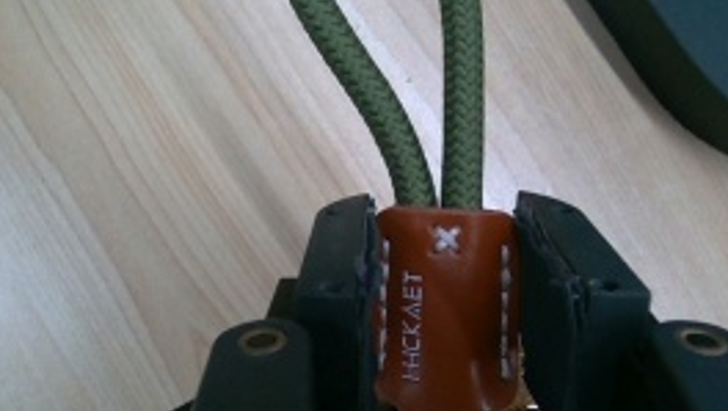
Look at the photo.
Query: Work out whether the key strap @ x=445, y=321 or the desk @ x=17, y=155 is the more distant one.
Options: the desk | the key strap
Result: the desk
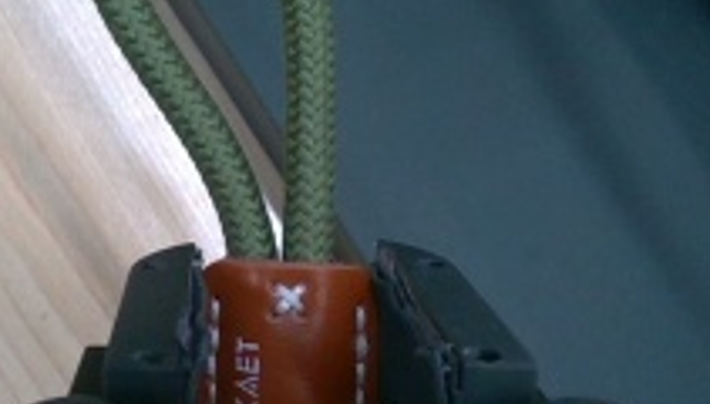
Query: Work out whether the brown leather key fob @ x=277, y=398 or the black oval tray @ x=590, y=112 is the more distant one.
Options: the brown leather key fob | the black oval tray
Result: the black oval tray
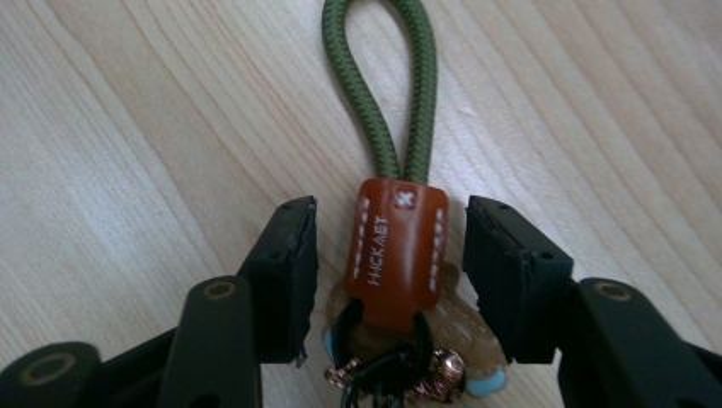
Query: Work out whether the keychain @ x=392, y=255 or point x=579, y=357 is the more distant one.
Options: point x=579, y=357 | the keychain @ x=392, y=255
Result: the keychain @ x=392, y=255
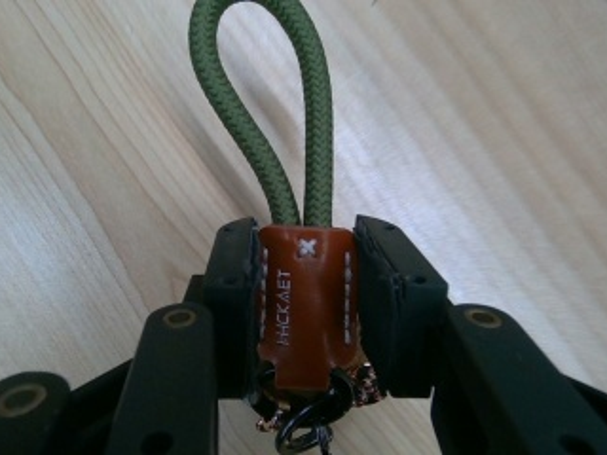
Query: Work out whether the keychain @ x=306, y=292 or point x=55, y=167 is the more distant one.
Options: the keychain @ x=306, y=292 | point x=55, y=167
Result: point x=55, y=167
